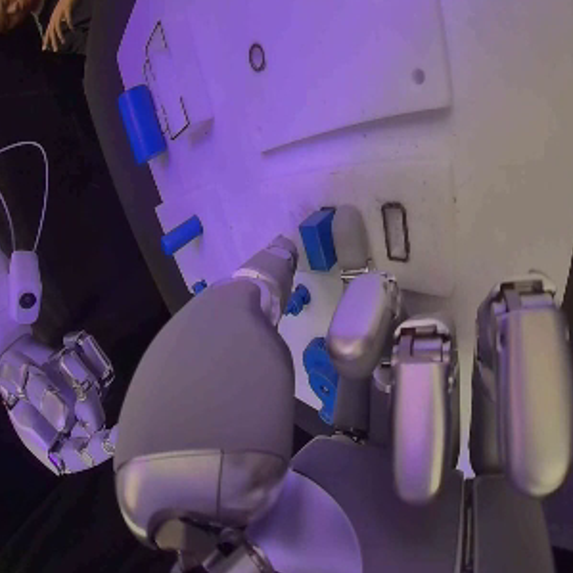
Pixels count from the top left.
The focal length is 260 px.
Say the depth of the spot at (518, 114). Give it in centimetres.
Answer:
6.2
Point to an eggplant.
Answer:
Not in the image.
Estimate how far from the lens the small blue block @ (319, 238) is. Give it in centimetres.
Answer:
12.5
